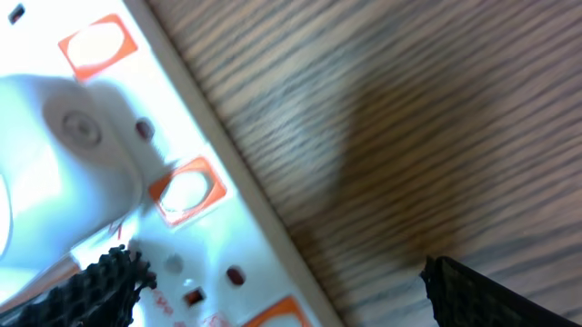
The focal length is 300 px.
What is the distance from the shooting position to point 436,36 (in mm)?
94

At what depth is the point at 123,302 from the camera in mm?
85

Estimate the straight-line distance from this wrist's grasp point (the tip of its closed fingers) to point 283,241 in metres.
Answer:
0.013

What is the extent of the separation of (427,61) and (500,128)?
0.105 feet

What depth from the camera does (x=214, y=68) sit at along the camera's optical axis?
0.359 ft

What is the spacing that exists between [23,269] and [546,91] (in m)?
0.153

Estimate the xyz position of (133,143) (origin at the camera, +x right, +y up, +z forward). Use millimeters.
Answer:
(-49, 6, 93)

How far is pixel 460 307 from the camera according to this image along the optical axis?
81 millimetres

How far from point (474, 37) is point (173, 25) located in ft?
0.341

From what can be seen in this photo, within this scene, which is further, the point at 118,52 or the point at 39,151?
the point at 118,52

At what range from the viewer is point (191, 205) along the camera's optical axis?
9.3 cm

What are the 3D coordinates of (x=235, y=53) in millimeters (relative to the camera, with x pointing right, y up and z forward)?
(-19, 40, 107)

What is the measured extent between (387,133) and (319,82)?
0.029m

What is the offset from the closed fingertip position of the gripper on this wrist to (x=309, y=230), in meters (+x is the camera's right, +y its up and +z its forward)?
(0.008, 0.009, 0.017)

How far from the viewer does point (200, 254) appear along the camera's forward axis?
0.095 metres

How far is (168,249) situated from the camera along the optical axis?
0.315 feet

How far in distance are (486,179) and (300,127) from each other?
6.5cm

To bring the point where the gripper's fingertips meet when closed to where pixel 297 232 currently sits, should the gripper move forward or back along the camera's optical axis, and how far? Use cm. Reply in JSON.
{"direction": "forward", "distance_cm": 1.8}

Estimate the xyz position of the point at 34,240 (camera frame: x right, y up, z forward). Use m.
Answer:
(-0.059, -0.018, 0.067)

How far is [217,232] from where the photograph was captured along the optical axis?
3.68 inches

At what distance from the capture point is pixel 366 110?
0.332 feet

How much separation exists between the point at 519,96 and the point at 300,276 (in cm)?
9.2

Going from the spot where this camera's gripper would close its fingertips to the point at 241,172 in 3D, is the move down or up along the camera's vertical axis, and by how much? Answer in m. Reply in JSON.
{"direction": "up", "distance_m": 0.031}

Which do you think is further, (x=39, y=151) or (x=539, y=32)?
(x=539, y=32)
